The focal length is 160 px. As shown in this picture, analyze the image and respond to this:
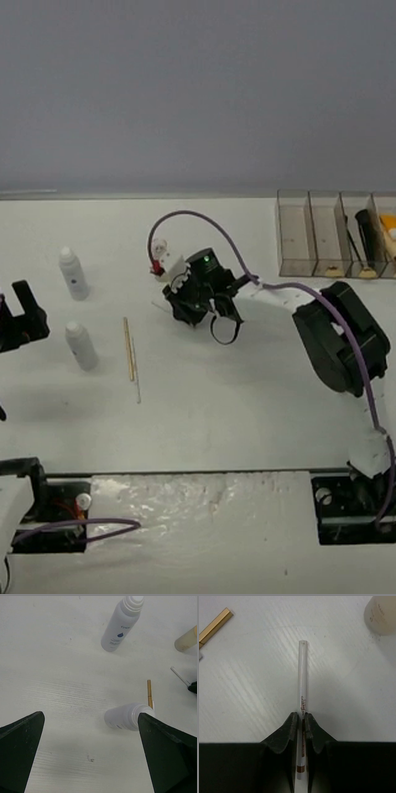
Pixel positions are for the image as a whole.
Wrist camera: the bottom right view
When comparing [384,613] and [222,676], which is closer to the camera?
[384,613]

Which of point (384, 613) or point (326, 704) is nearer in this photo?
point (384, 613)

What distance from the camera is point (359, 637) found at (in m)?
0.144

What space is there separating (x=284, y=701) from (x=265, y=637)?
61 millimetres

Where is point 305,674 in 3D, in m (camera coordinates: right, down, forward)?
(0.008, -0.018, 0.147)

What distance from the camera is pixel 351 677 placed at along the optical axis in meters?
0.146

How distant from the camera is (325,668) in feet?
0.481

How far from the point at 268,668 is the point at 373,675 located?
0.316ft

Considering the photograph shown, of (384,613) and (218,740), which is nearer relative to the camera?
(384,613)

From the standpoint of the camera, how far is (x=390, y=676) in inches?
5.66

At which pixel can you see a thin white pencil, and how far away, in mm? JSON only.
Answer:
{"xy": [302, 678], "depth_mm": 147}

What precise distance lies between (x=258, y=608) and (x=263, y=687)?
0.237 ft

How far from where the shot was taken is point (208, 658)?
0.152m

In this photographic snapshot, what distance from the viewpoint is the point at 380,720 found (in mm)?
146

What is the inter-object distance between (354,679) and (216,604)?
144 millimetres

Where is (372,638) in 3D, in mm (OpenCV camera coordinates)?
(68, -50, 143)

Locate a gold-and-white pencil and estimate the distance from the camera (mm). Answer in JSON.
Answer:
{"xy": [204, 633], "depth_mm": 148}

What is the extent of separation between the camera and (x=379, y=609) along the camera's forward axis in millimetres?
115

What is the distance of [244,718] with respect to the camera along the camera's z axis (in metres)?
0.153
